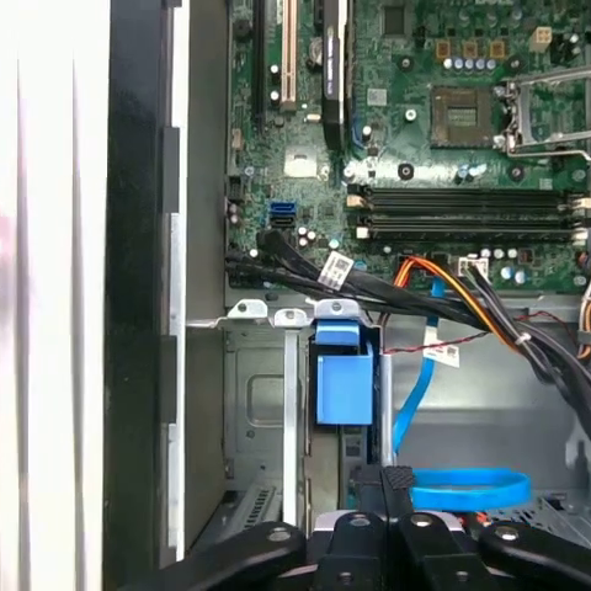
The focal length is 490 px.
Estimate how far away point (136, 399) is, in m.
0.172
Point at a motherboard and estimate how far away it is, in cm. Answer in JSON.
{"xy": [452, 137], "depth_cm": 33.5}
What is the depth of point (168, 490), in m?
0.178
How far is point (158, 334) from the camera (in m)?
0.174
